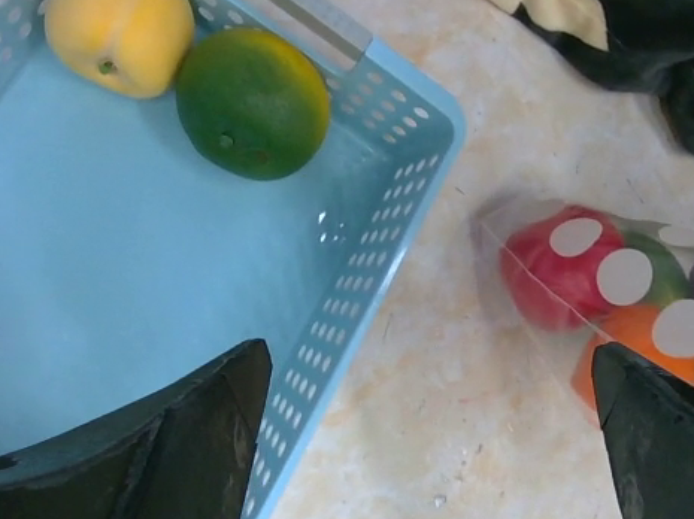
> Toward the light-blue basket located at (111, 260), does the green fruit located at (252, 103) need to move up or down in the image?
Down.
> right or left: where does the light-blue basket located at (111, 260) have to go to get to the green fruit located at (252, 103)?
Right.
